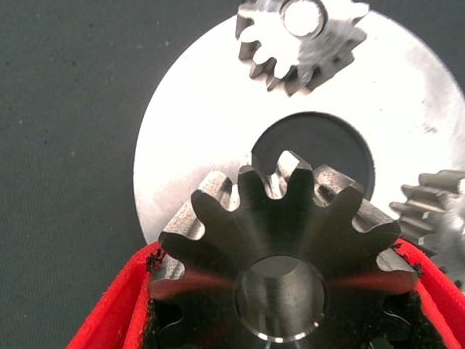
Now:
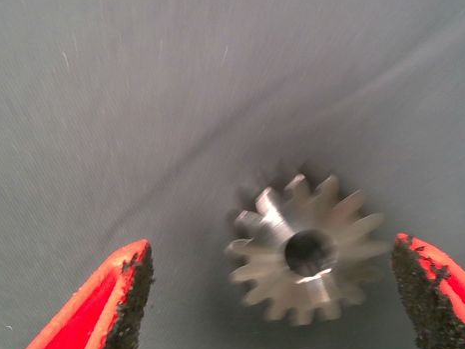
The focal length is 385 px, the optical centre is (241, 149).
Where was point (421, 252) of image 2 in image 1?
on the gripper
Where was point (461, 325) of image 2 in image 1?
on the gripper
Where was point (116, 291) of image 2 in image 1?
on the gripper
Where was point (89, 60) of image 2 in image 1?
out of view
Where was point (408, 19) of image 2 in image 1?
out of view
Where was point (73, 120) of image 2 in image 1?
out of view
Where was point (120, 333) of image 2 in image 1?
on the gripper
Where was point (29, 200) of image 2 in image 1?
out of view
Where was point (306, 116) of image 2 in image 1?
out of view
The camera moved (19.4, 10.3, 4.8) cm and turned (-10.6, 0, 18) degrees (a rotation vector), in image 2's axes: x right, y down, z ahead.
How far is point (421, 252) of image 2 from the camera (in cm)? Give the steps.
Same point in image 1: it moves with the camera, so can't triangulate
Estimated depth ≈ 8.1 cm
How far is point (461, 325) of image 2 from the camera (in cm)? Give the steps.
Same point in image 1: it moves with the camera, so can't triangulate
Estimated depth ≈ 6.7 cm
